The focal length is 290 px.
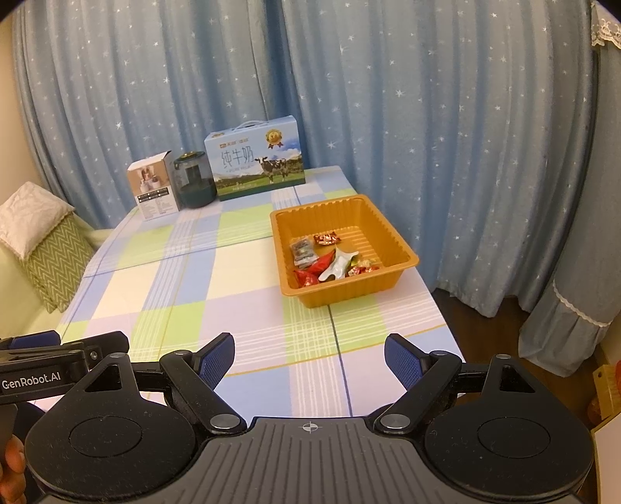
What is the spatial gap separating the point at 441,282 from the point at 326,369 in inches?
47.51

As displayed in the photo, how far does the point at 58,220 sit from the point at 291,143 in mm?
1274

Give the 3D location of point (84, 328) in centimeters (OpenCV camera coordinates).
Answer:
(-49.1, 13.3, 49.3)

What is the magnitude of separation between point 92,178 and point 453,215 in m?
1.820

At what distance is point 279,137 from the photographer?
0.793 meters

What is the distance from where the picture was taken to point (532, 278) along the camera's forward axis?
114.5 centimetres

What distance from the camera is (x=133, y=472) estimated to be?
3.6 centimetres

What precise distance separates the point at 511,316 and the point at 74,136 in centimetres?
250.0

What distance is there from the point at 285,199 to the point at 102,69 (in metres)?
1.103

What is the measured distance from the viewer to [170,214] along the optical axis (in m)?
0.853

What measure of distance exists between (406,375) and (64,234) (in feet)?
5.416

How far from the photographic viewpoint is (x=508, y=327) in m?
1.218

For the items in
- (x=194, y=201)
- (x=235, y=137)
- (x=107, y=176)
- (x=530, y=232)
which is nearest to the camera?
(x=235, y=137)

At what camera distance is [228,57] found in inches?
29.91

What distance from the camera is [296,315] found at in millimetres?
475

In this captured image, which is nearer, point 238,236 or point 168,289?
point 168,289

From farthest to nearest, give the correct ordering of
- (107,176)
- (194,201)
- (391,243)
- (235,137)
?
(107,176)
(194,201)
(235,137)
(391,243)

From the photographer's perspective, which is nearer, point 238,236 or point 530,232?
point 238,236

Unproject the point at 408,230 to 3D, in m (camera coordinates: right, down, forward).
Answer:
(0.411, -0.154, 1.152)

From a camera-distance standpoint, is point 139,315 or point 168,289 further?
point 168,289

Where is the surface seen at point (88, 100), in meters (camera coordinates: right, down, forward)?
(-1.102, -0.844, 0.965)

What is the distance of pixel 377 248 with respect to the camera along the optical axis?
567 mm

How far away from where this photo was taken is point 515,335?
1172mm
